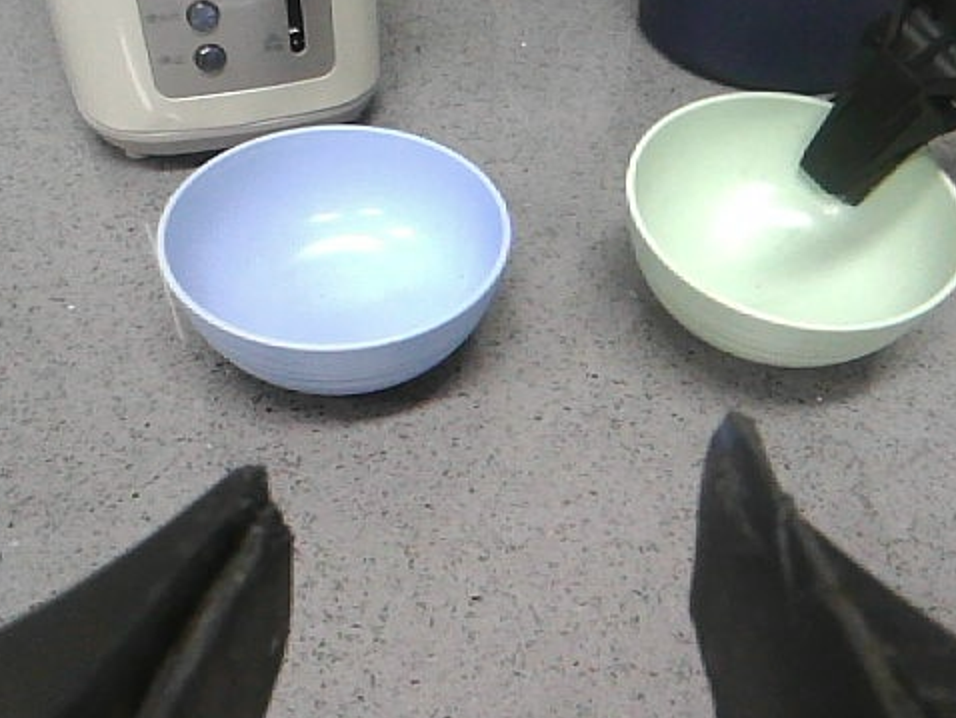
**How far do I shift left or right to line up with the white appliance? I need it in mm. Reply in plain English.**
About 123 mm to the left.

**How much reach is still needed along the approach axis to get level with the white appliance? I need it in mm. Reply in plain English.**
Roughly 357 mm ahead of the tips.

